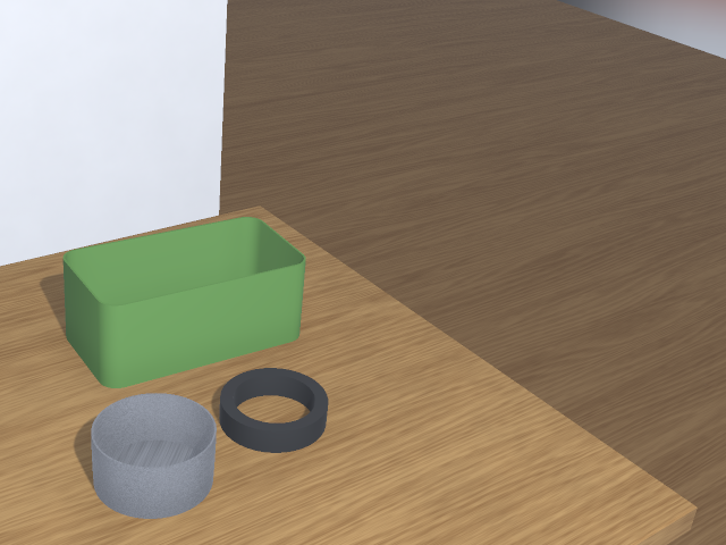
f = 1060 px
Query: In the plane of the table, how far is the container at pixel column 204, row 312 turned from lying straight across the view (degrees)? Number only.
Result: 35
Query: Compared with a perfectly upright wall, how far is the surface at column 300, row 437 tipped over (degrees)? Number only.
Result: 0
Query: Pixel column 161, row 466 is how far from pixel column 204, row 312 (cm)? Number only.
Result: 17.3
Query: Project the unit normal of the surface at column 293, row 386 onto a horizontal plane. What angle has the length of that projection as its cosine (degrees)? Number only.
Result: 0
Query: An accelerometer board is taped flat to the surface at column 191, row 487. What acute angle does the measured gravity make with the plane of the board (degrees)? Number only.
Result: 1
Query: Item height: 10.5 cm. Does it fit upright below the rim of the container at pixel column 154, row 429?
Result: No.
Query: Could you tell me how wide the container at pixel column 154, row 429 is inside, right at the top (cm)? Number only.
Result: 9.8
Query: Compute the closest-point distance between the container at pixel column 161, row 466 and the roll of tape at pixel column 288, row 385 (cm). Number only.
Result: 3.5
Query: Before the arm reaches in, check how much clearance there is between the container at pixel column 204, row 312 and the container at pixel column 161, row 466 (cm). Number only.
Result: 8.7
